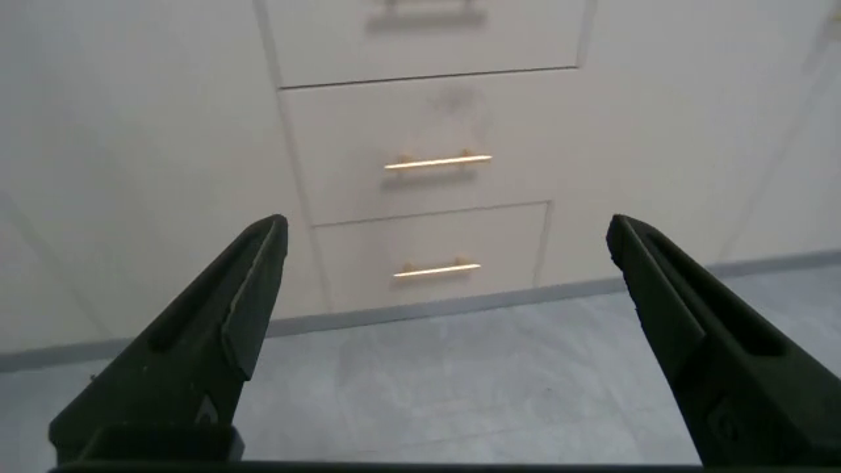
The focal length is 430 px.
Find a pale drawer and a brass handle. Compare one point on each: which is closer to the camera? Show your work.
Pale drawer: at (501, 116), depth ≈ 62.3 cm
Brass handle: at (463, 264), depth ≈ 81.2 cm
Compare the depths: 62.3 < 81.2
Closer to the camera: pale drawer
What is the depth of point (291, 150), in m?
0.600
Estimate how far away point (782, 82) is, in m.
0.667
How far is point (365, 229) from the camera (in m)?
0.714
